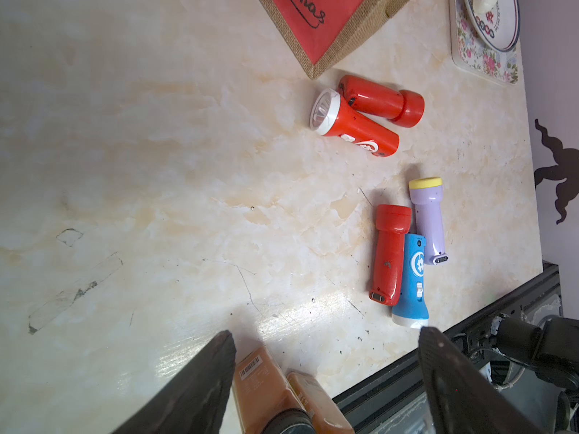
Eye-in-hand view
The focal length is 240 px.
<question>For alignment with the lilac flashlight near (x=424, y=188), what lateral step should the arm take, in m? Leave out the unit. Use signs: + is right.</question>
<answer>0.141</answer>
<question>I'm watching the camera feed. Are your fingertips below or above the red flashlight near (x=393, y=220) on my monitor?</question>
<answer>below</answer>
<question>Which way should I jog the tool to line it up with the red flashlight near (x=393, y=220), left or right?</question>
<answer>right</answer>
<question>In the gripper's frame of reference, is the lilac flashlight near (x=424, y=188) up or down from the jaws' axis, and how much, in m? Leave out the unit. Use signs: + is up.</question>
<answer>-0.044</answer>
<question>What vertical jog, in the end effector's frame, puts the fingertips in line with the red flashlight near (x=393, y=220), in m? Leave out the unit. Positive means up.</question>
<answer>-0.065</answer>
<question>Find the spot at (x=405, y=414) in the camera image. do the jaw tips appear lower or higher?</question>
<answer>higher</answer>
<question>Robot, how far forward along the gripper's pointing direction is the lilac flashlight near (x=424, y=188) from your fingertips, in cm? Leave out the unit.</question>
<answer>25.6</answer>
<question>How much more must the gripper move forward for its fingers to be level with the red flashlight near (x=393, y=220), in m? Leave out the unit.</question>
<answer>0.207</answer>
